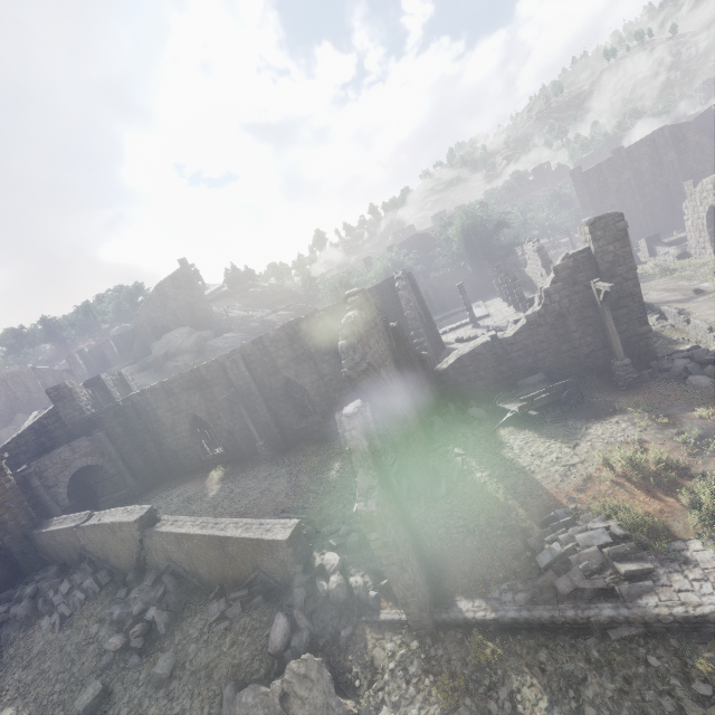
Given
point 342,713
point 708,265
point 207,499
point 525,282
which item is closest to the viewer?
point 342,713

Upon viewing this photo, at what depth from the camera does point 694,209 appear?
27422 millimetres

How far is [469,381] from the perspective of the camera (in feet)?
60.7

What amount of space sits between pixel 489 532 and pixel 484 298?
35899 mm

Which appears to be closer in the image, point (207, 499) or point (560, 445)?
point (560, 445)

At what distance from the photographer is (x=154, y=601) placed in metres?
13.0

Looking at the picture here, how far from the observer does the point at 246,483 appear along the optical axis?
63.8 ft

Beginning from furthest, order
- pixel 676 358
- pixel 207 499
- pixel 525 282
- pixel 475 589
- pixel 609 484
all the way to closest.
pixel 525 282, pixel 207 499, pixel 676 358, pixel 609 484, pixel 475 589

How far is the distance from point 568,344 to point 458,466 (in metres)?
8.45

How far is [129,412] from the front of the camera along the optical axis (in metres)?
24.5

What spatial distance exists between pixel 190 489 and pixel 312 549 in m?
12.4

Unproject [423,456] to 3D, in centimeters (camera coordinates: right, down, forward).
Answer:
(243, 361, 1306)

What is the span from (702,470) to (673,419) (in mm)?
2759

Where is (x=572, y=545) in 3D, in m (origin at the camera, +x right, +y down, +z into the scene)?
(5.42, 4.75, 9.02)

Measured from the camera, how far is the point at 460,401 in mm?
18719

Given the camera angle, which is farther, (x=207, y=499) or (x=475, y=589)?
(x=207, y=499)

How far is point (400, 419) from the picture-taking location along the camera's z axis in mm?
12539

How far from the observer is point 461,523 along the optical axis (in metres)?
11.4

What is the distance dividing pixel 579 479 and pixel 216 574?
12613mm

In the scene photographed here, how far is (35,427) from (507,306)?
37.1 metres

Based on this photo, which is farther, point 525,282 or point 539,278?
point 525,282

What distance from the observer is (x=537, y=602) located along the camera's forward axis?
28.2ft

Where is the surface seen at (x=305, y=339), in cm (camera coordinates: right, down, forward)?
(-291, -103, 2002)
